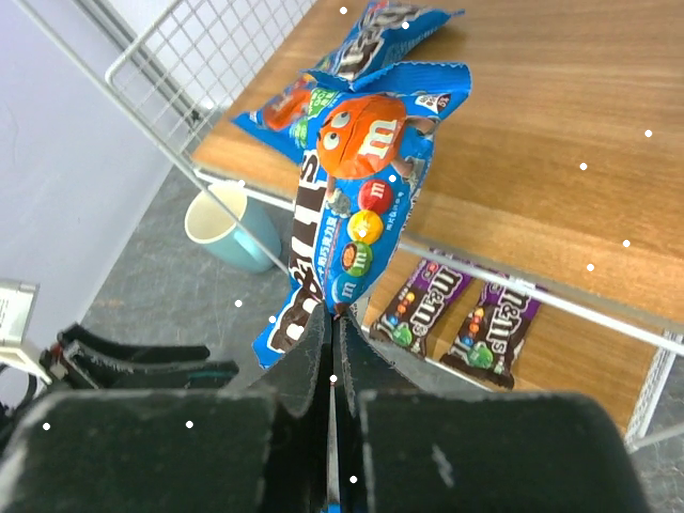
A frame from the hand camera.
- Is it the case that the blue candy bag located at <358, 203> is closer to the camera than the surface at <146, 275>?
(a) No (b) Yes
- b
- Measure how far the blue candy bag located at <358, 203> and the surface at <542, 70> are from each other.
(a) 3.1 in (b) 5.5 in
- b
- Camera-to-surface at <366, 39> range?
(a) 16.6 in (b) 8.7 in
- b
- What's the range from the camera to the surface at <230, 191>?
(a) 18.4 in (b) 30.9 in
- a
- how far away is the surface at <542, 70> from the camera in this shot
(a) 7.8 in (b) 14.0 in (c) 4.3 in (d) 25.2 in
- a
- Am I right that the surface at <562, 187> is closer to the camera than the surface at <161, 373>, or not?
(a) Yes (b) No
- a
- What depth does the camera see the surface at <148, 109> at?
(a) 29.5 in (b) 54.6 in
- a
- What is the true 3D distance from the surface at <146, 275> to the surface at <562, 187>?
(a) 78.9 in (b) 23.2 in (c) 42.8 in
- b
